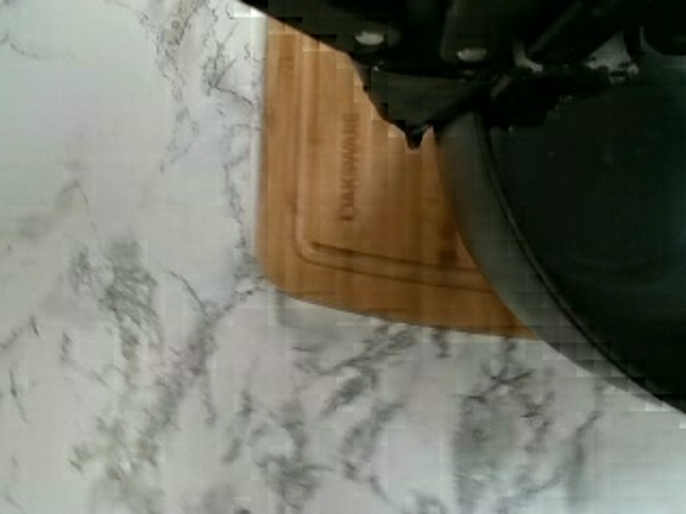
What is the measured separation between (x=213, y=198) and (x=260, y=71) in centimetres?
6.7

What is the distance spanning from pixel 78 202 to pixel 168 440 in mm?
124

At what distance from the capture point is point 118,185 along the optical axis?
0.32 metres

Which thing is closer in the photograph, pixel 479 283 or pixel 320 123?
pixel 479 283

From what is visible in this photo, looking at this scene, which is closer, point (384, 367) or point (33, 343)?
point (384, 367)

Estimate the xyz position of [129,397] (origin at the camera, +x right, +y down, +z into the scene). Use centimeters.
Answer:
(-9.7, 6.4, 30.0)

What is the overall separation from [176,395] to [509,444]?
0.14 meters

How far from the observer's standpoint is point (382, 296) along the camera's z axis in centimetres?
27.3

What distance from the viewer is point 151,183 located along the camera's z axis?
32.0 cm

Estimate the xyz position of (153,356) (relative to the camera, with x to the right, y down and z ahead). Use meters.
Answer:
(-0.087, 0.046, 0.302)

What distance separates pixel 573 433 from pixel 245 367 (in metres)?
0.14

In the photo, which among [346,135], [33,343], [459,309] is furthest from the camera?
[33,343]

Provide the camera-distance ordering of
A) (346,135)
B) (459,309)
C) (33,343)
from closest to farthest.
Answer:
(459,309)
(346,135)
(33,343)

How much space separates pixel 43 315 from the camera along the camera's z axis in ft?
1.03

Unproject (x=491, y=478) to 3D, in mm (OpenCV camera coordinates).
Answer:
(60, 90, 272)

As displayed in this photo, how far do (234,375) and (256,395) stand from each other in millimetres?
13

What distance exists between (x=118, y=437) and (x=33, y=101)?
17.8 cm

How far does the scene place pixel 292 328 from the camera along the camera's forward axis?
0.30 m

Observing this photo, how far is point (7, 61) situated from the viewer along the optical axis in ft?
1.14

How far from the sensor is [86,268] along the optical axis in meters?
0.32

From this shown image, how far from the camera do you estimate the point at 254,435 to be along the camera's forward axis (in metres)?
0.29

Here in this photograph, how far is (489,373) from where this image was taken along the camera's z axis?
28.1 centimetres
